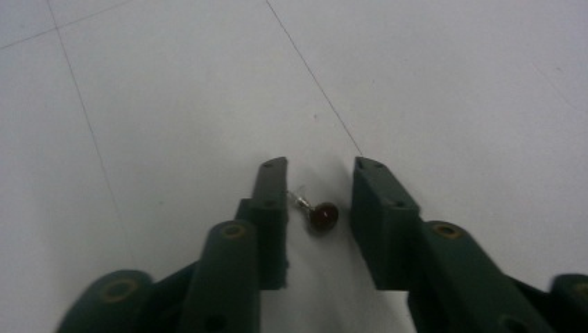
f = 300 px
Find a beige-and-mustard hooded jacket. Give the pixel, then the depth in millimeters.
No beige-and-mustard hooded jacket in this image.
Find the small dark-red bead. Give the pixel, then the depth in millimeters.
[322, 215], 103 millimetres
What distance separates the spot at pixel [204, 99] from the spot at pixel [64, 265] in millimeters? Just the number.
79
